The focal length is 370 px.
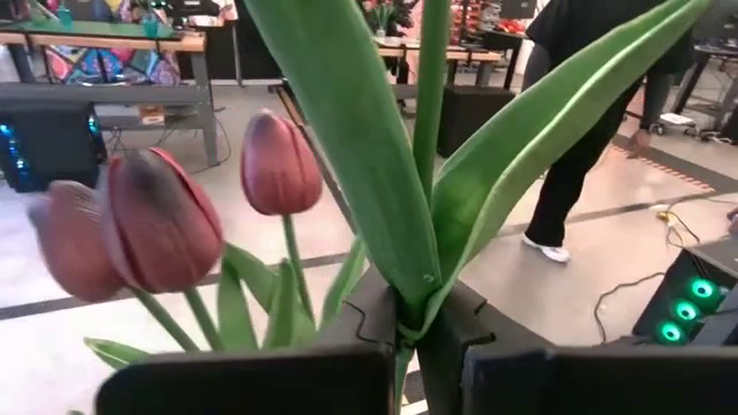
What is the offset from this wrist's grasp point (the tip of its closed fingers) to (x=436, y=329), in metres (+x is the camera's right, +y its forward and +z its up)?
(0.002, -0.033, -0.006)

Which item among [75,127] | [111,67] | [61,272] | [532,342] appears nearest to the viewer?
[532,342]

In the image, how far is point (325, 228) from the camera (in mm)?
2224

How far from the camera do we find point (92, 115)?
89.25 inches

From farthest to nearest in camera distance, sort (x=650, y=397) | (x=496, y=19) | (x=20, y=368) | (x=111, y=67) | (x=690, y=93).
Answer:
(x=690, y=93) > (x=496, y=19) > (x=111, y=67) > (x=20, y=368) > (x=650, y=397)

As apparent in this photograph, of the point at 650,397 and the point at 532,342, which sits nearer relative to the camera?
the point at 650,397

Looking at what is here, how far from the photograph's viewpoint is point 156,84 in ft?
8.705

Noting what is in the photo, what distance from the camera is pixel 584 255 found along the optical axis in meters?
2.239

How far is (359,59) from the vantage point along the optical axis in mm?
65

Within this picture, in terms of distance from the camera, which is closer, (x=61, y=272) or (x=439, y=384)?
(x=439, y=384)

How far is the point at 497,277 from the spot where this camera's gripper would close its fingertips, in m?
2.028

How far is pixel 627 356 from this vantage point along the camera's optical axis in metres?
0.036

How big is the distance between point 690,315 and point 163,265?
1890mm

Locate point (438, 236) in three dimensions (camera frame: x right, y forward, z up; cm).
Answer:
(1.5, 8.9, -0.7)

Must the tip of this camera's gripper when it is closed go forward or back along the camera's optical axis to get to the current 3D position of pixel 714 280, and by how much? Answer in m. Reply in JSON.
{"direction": "forward", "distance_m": 1.247}

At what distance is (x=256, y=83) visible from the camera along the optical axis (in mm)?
4788

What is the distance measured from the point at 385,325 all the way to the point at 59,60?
134.04 inches

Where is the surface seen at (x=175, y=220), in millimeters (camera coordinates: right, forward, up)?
(-67, 124, -4)

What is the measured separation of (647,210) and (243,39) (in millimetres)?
4392

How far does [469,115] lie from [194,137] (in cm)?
231.3

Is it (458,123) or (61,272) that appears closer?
(61,272)

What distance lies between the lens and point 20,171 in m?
2.216

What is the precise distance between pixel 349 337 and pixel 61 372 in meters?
1.746

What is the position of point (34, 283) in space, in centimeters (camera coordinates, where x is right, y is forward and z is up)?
(-151.7, 164.7, -33.1)

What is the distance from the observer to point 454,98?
2994 millimetres

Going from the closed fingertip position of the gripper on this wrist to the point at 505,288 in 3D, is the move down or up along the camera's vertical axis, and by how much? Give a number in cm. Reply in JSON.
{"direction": "down", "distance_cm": 39.6}

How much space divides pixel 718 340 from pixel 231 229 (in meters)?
2.111
